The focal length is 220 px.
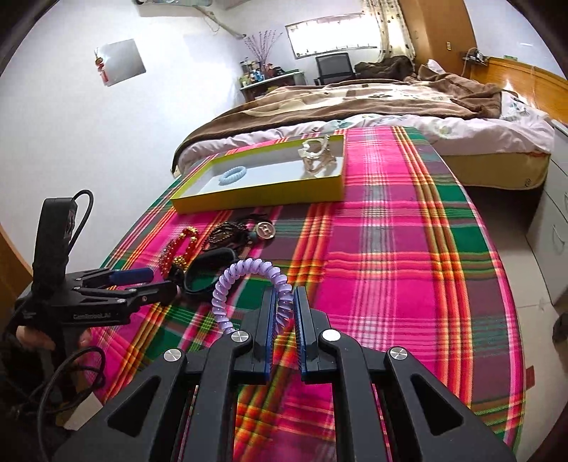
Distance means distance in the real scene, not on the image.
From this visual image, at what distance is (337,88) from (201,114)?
50.41 inches

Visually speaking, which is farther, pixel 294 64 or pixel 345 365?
pixel 294 64

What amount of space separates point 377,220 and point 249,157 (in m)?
0.29

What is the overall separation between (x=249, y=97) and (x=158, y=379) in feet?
9.90

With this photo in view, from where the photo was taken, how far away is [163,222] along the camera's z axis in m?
0.35

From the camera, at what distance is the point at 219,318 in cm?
12.3

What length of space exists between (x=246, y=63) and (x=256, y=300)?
318.8cm

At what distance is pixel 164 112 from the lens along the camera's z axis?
4.562 ft

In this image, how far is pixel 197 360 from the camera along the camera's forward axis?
0.218ft

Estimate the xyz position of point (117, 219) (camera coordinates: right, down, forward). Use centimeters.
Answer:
(-110.4, -13.1, 115.9)

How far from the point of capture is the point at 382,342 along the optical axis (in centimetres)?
12.4

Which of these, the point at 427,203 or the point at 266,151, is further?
the point at 266,151

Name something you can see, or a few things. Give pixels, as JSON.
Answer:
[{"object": "purple coil hair tie", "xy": [245, 272]}]

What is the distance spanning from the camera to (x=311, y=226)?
23.1cm

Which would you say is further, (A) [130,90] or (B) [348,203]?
(A) [130,90]

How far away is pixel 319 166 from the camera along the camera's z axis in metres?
0.29

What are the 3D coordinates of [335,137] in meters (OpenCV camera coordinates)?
(0.088, -0.169, 0.330)

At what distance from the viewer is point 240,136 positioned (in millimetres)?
813
